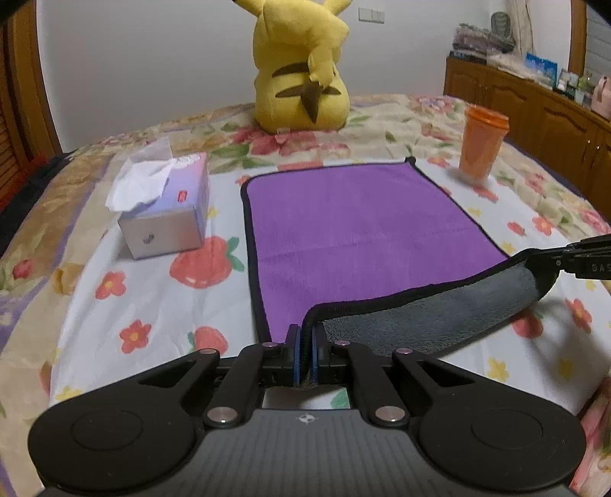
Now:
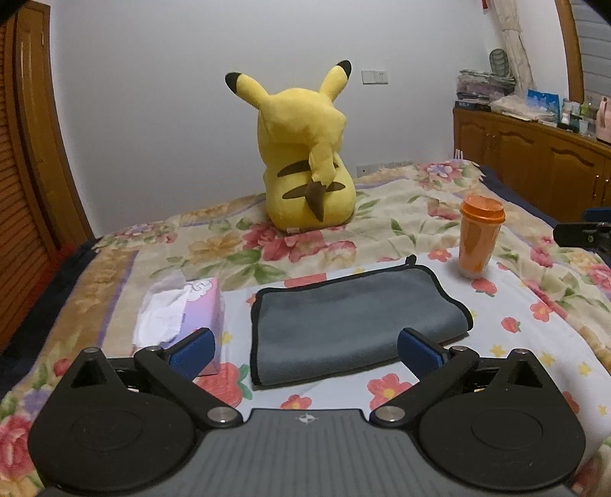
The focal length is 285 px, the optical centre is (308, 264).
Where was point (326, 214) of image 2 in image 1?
[319, 116]
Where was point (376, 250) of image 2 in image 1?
[371, 152]
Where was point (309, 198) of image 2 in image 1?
[304, 97]
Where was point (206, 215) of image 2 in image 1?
[189, 122]
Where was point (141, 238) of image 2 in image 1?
[118, 144]
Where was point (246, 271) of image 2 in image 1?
[233, 163]
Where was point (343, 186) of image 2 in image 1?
[338, 93]
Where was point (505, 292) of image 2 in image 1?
[507, 203]
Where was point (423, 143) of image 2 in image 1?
[413, 85]
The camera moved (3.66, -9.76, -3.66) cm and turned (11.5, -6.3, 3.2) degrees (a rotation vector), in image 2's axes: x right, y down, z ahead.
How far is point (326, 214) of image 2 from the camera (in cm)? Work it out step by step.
Match in image 1: (319, 116)
Lens distortion: too large to triangulate
Depth ≈ 67.5 cm
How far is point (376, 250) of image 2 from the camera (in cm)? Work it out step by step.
Match in image 1: (371, 152)
Lens distortion: too large to triangulate
Depth ≈ 60.2 cm
